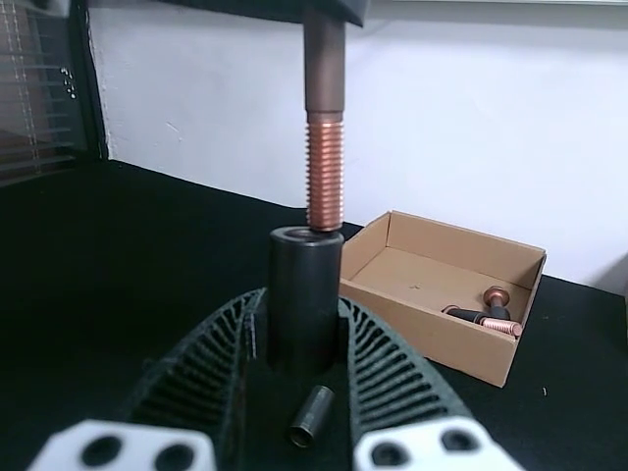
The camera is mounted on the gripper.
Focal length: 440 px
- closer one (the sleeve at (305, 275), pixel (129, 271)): the sleeve at (305, 275)
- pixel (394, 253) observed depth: 17.8 inches
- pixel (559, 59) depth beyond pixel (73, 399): 3.9 inches
